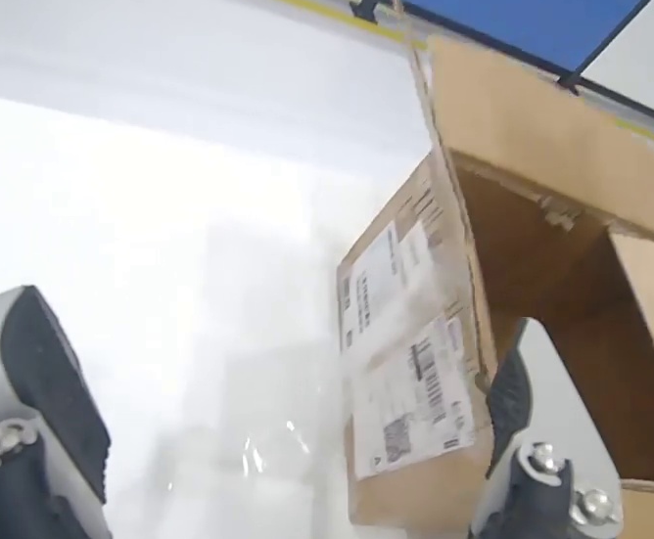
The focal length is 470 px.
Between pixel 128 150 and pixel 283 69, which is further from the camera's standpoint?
pixel 283 69

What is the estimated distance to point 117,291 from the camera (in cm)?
35.4

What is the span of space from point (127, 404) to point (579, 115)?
461mm

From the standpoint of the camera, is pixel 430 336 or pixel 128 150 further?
pixel 128 150

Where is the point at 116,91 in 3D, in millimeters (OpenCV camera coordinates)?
(-641, -547, 1395)

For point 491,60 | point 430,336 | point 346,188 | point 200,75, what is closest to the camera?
point 430,336

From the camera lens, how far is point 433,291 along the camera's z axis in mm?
321

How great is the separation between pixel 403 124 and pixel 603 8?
1.551 metres

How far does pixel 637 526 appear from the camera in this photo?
242mm

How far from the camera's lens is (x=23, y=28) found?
1.359m

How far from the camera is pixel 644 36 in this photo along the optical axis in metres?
2.862

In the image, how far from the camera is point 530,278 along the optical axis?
491 millimetres

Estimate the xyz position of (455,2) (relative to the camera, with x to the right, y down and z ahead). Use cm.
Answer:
(64.7, -135.7, 249.1)

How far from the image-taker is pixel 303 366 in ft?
1.287

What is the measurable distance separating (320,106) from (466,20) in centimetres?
125.3

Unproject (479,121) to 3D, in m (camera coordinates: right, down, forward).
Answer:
(0.118, -0.115, 0.384)

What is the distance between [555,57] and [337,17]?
140.7cm

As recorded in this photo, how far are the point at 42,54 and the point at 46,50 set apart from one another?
0.025 metres

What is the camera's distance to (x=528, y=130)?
409 millimetres

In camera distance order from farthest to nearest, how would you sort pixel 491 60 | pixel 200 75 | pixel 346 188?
pixel 200 75 > pixel 346 188 > pixel 491 60

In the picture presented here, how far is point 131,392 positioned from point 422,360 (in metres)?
0.202

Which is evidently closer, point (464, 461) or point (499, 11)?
point (464, 461)

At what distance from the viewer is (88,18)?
152.3 cm
